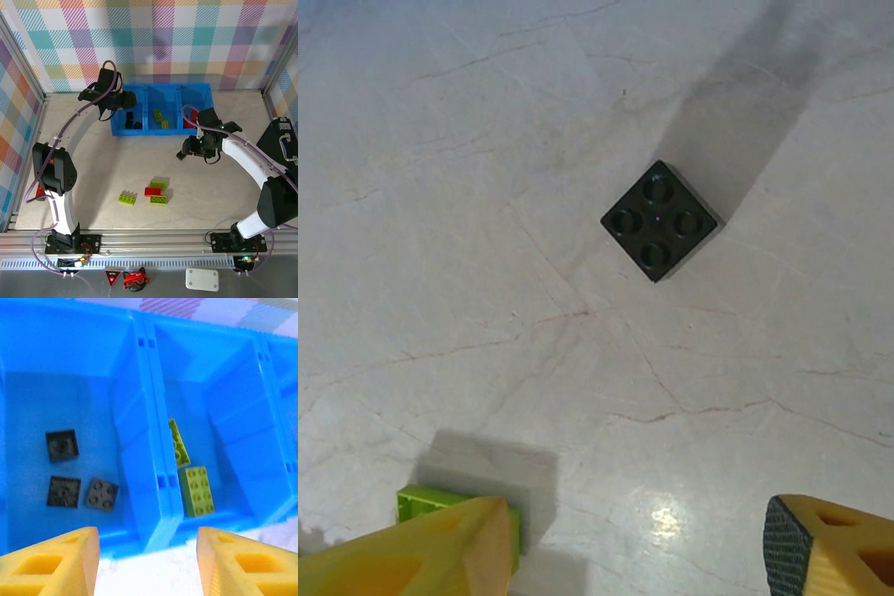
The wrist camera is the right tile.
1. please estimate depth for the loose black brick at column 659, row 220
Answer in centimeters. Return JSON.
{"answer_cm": 18.9}
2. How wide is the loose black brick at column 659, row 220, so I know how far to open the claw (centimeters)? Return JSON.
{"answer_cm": 3.3}
